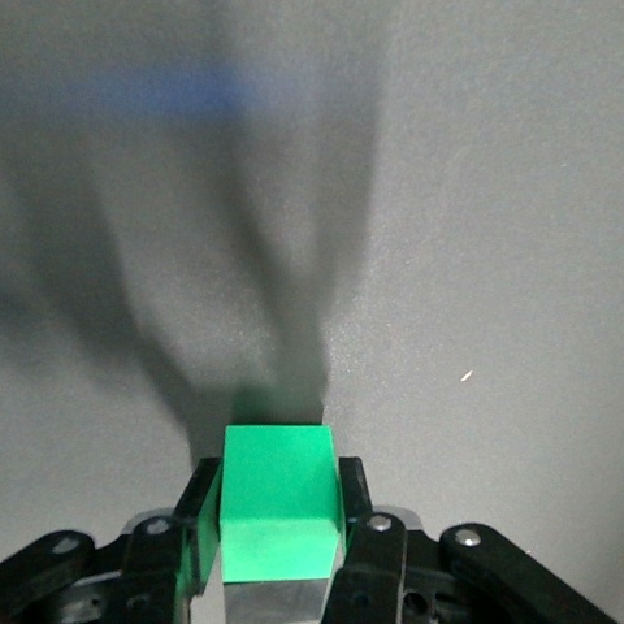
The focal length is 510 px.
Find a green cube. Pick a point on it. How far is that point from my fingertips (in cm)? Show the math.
Where the fingertips would meet: at (281, 508), depth ≈ 16.4 cm
Green cube: at (281, 494), depth ≈ 13.9 cm
Ahead = object depth - fingertip depth = 13.9 - 16.4 = -2.5 cm
Right of the fingertips ≈ 0.1 cm
Down from the fingertips ≈ -1.3 cm
Distance = sqrt(ahead^2 + right^2 + down^2) = sqrt((-2.5)^2 + 0.1^2 + (-1.3)^2) = 2.8 cm
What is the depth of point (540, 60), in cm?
11.8
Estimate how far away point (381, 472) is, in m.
0.194
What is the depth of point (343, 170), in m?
0.125
